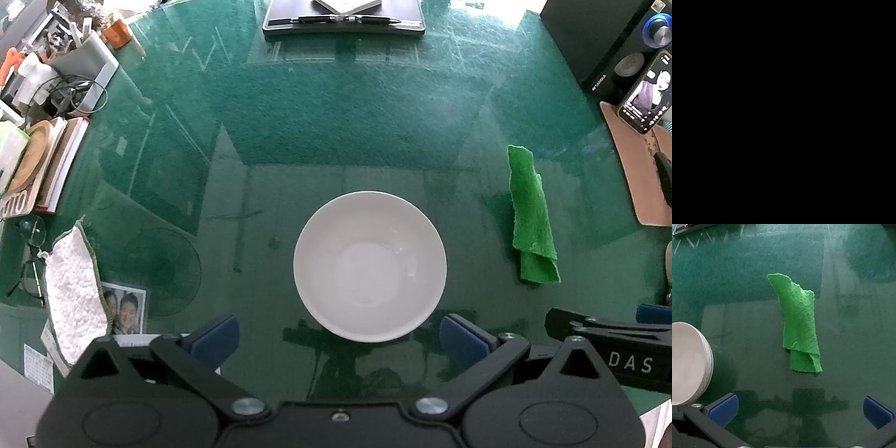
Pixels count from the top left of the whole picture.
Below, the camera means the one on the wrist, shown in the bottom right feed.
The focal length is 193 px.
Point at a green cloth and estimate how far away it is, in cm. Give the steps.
Pixel: (800, 322)
Endpoints: (788, 276), (810, 372)
Apparent size = sqrt((810 - 788)^2 + (372 - 276)^2) = 98 px
Physical size ≈ 12.5 cm
Distance from the camera = focal length * physical size / apparent size = 193 * 12.5 / 98 = 24.6 cm
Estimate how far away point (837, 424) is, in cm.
23.6
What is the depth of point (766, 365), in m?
0.258
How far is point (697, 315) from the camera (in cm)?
28.1
